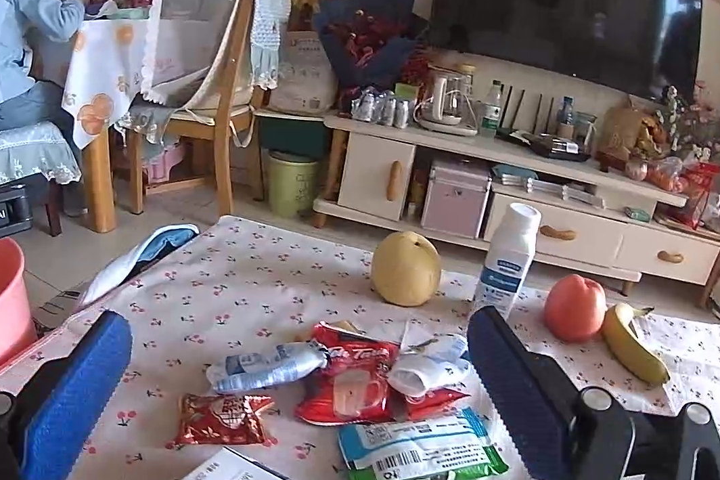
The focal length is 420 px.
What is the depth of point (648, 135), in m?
1.216
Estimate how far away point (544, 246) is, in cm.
131.8
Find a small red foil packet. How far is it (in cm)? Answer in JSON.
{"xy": [219, 420], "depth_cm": 25.6}
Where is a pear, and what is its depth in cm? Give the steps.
Location: (405, 267)
Endpoints: (406, 231), (406, 307)
Size in pixels = 307 − 231 = 76 px
True size ≈ 8.3 cm
Distance = focal length × true size / size in pixels = 420 × 8.3 / 76 = 45.9 cm
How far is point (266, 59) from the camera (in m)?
1.441
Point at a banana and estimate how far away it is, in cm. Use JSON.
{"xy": [635, 345], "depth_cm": 32.6}
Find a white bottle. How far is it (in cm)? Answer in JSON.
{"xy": [507, 264], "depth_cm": 38.8}
